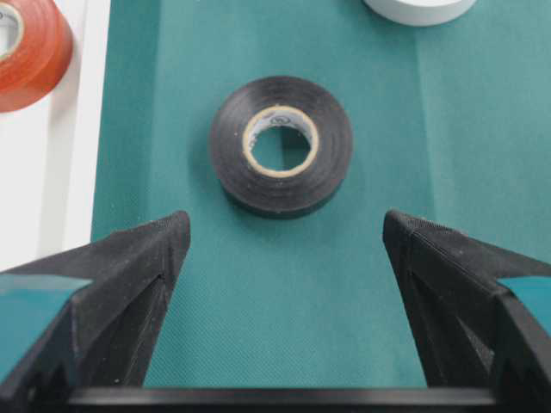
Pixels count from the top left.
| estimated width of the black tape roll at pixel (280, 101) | 0.07 meters |
